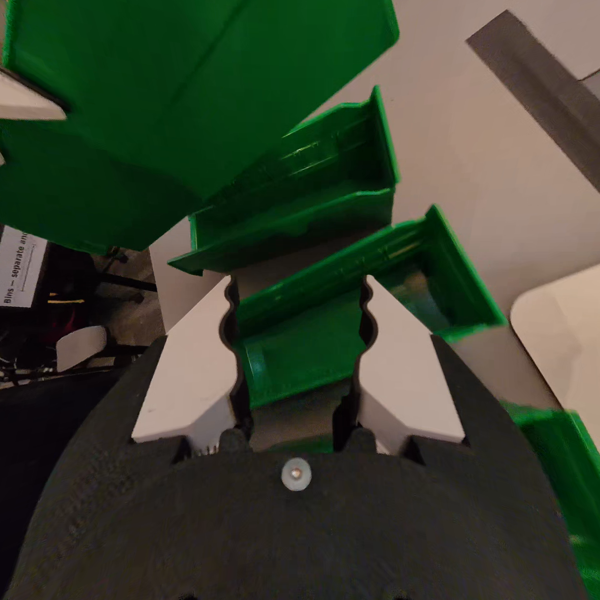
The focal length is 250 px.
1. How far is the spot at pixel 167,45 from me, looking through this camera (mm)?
101 millimeters
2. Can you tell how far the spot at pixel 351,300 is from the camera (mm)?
318 millimeters
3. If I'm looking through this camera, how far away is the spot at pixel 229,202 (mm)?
358 millimeters
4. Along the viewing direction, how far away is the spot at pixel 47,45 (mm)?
100 millimeters
